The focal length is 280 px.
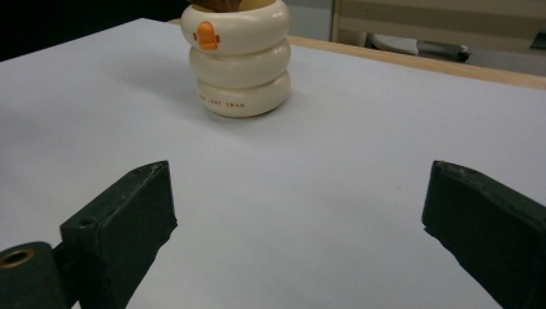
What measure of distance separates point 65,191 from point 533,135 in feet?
1.31

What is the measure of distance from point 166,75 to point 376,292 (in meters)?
0.35

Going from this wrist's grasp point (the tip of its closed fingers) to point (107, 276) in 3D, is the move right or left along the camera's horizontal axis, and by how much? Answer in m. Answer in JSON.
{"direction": "left", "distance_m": 0.045}

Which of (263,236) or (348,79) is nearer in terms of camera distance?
(263,236)

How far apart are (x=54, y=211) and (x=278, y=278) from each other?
17.2cm

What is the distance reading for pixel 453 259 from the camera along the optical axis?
0.16m

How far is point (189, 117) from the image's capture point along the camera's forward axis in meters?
0.29

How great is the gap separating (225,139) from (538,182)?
249 millimetres

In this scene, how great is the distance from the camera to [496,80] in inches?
14.38

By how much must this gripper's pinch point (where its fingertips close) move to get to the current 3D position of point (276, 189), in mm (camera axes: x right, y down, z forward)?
(-6, 20, 99)

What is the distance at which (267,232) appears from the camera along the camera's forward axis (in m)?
0.18

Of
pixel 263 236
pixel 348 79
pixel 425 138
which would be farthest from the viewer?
pixel 348 79

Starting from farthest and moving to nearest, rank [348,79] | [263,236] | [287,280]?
1. [348,79]
2. [263,236]
3. [287,280]

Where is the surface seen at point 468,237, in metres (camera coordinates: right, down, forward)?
(0.055, 0.023, 0.078)

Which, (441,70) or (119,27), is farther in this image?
(119,27)

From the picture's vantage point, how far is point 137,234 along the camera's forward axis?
0.07 metres

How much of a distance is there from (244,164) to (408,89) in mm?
216

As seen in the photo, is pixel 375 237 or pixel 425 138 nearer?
pixel 375 237

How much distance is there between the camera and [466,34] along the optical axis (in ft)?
3.80

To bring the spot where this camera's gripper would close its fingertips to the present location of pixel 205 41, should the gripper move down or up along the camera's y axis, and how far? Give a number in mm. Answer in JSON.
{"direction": "up", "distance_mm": 99}

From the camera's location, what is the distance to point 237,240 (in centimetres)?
18.0

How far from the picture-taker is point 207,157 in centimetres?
24.4

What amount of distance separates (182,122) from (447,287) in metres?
0.25

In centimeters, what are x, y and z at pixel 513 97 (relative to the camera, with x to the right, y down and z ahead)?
(25.7, -6.1, 29.7)

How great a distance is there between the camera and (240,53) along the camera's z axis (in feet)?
0.79

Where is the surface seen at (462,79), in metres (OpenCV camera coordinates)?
(0.229, -0.090, 0.334)

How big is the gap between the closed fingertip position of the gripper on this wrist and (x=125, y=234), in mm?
65
